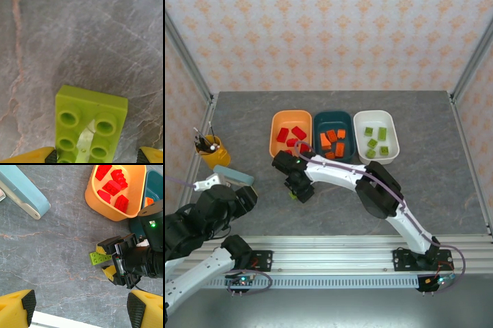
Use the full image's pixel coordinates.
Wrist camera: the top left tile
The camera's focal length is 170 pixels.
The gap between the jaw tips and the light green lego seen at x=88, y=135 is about 0.018 m.
